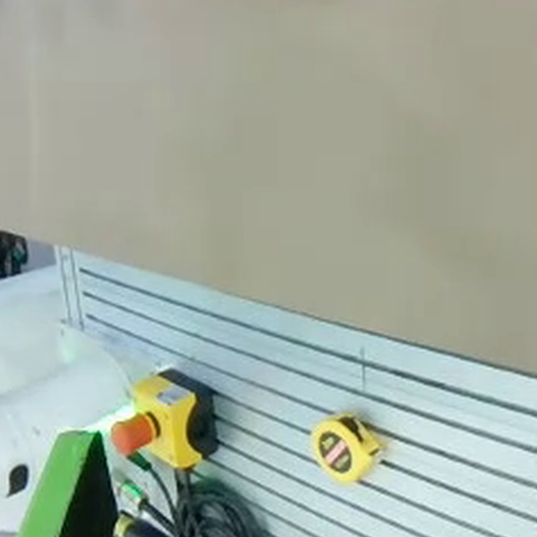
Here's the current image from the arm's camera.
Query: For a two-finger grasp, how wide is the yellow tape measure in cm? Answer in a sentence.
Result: The breadth of the yellow tape measure is about 5.9cm.
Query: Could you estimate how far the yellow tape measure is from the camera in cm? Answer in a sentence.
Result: From where the picture was taken, the yellow tape measure is about 68.5cm away.
